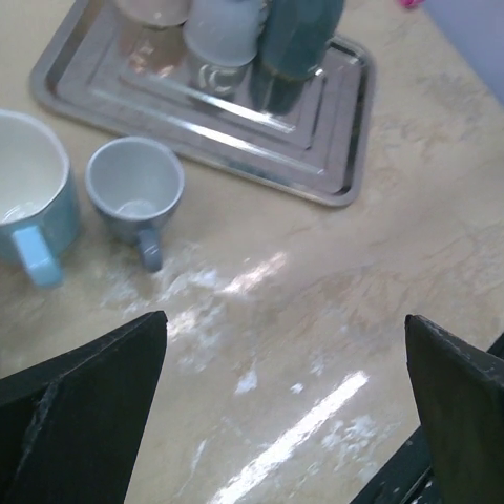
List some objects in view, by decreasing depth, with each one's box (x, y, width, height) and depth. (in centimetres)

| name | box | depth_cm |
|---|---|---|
| light gray cup | [183, 0, 81, 97] | 44.2 |
| gray metal tray | [30, 0, 345, 207] | 42.0 |
| light gray cup | [85, 136, 100, 136] | 35.6 |

